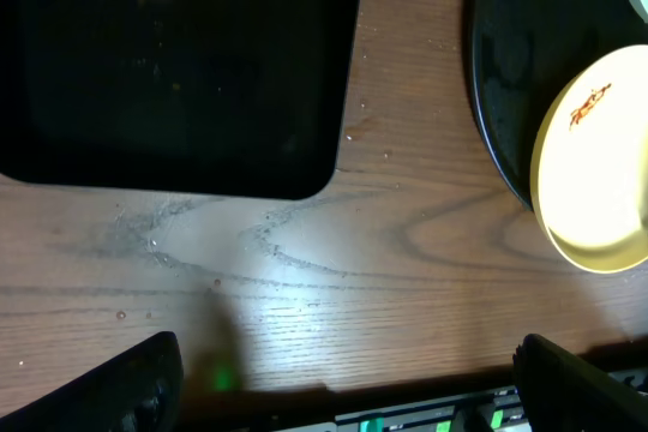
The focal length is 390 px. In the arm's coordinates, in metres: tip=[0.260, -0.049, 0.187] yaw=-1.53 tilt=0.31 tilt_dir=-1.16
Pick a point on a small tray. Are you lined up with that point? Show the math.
Small tray: pixel (539, 40)
Going straight down, the gripper lands at: (268, 172)
Gap right in the picture ≈ 0.206 m
Gap up in the picture ≈ 0.091 m
Picture right, in the arm's axes = (cos(yaw), sin(yaw)) = (cos(-1.53), sin(-1.53)) = (0.041, -0.999)
Picture up, in the arm's axes = (-sin(yaw), cos(yaw)) = (0.999, 0.041)
Move = gap right × picture right + gap up × picture up = 0.206 × (0.041, -0.999) + 0.091 × (0.999, 0.041) = (0.099, -0.202) m
Goal = tip + move = (0.260, -0.049) + (0.099, -0.202) = (0.359, -0.251) m
Distance to move = √(0.099² + (-0.202)²) = 0.225 m
Lined up (within 0.02 m)? 0.225 ≥ 0.02, so no
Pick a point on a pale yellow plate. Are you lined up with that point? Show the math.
Pale yellow plate: pixel (622, 143)
Going straight down, the gripper lands at: (268, 172)
Gap right in the picture ≈ 0.304 m
Gap up in the picture ≈ 0.011 m
Picture right, in the arm's axes = (cos(yaw), sin(yaw)) = (cos(-1.53), sin(-1.53)) = (0.041, -0.999)
Picture up, in the arm's axes = (-sin(yaw), cos(yaw)) = (0.999, 0.041)
Move = gap right × picture right + gap up × picture up = 0.304 × (0.041, -0.999) + 0.011 × (0.999, 0.041) = (0.023, -0.303) m
Goal = tip + move = (0.260, -0.049) + (0.023, -0.303) = (0.283, -0.352) m
Distance to move = √(0.023² + (-0.303)²) = 0.304 m
Lined up (within 0.02 m)? 0.304 ≥ 0.02, so no
